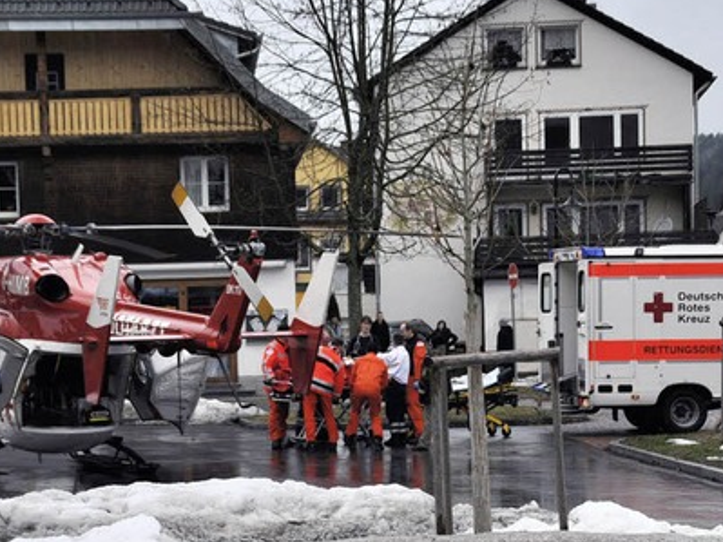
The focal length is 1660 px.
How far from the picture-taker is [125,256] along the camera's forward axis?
3898 centimetres

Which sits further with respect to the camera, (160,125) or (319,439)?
(160,125)

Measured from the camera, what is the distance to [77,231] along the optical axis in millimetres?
19391

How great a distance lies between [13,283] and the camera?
785 inches

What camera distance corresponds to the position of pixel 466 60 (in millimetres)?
32541

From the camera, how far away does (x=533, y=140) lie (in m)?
49.9

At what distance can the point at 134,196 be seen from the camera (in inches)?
1495

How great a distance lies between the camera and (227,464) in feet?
72.0

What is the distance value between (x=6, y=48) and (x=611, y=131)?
1976cm

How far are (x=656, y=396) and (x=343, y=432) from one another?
16.3 ft

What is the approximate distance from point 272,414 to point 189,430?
495 centimetres

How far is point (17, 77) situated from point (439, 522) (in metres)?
28.7

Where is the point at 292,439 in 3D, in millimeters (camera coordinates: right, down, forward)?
(-1048, 2565, 25280)

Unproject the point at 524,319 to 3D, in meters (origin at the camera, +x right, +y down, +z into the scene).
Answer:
(4.66, 1.40, 47.55)

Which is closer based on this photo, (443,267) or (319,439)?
(319,439)

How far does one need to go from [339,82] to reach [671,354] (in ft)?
25.7

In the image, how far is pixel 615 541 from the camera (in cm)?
1053

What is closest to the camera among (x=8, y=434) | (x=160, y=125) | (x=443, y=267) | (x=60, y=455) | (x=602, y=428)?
(x=8, y=434)

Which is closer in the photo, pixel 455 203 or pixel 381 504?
pixel 381 504

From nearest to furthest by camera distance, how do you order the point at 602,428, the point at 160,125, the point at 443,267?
the point at 602,428 < the point at 160,125 < the point at 443,267

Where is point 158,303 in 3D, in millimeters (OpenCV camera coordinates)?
(-4659, 749, 38086)

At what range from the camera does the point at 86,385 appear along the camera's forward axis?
63.0 feet

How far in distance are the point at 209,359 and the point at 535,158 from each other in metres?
28.7
